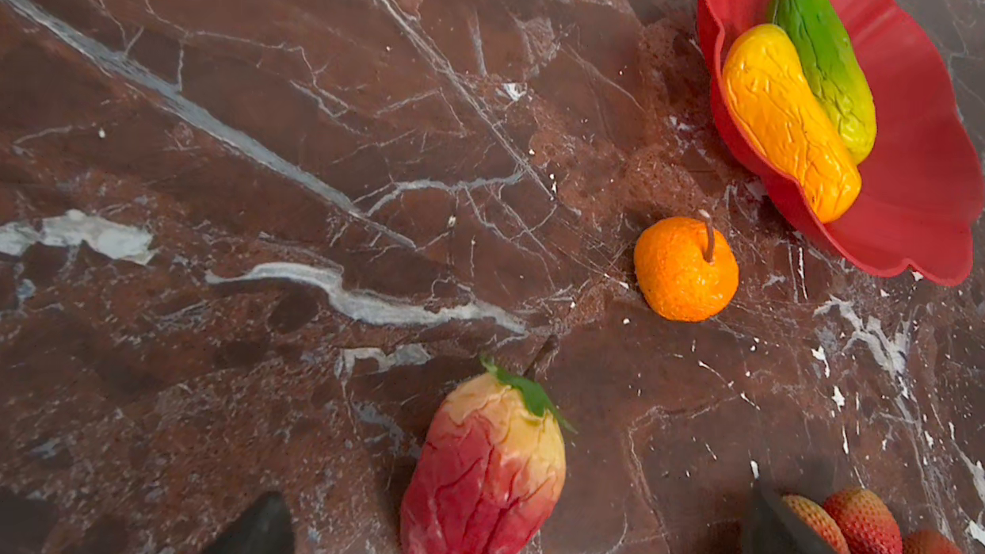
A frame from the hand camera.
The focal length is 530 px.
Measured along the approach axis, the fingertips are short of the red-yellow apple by 5.5 centimeters.
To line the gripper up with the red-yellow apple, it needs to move 0.9 centimeters to the left.
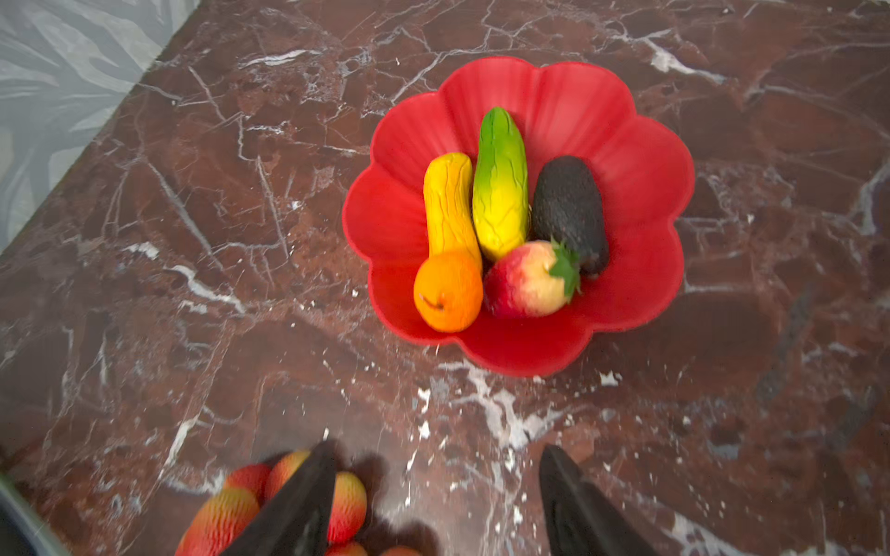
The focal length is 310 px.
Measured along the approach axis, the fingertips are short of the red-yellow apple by 12.3 centimeters.
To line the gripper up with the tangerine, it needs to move 1.1 centimeters to the right.
